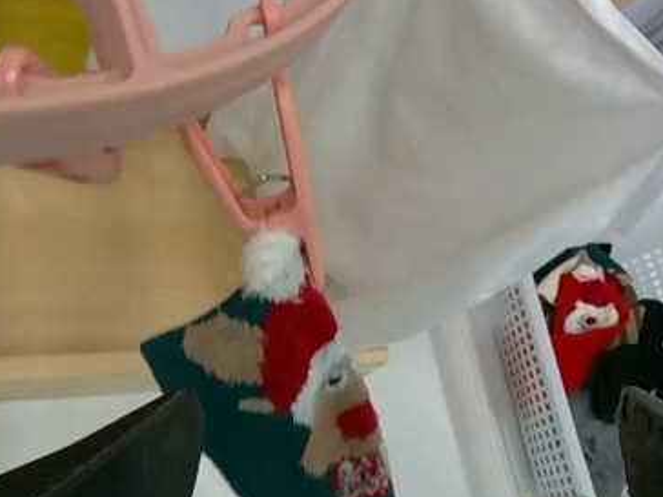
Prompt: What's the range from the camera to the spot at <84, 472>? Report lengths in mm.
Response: Approximately 100 millimetres.

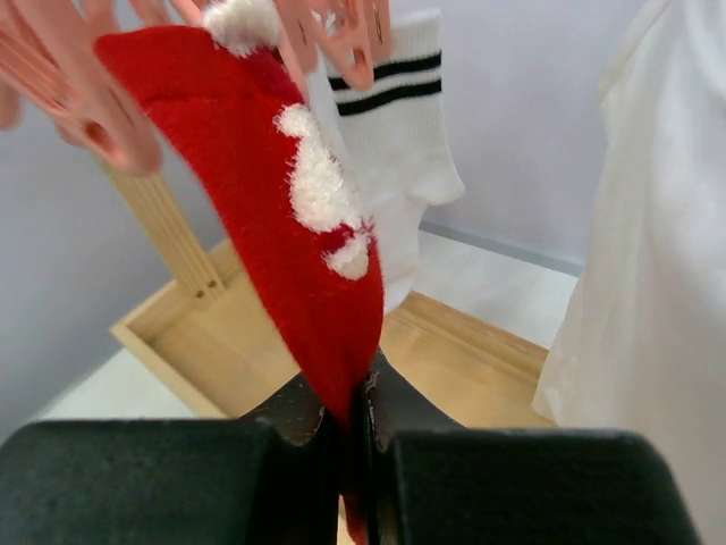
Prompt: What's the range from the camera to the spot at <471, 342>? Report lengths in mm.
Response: Approximately 456 millimetres.

